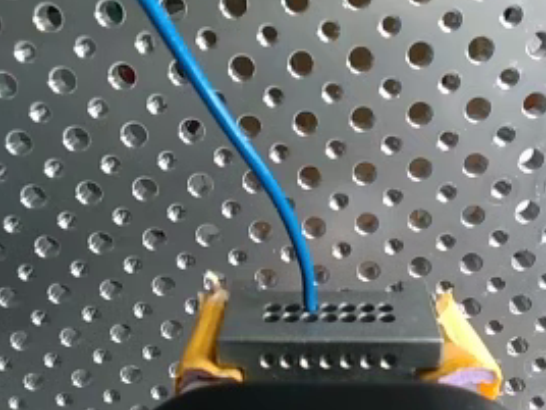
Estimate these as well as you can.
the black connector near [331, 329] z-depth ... 110 millimetres.
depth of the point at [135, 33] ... 208 millimetres.
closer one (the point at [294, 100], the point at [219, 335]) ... The point at [219, 335].
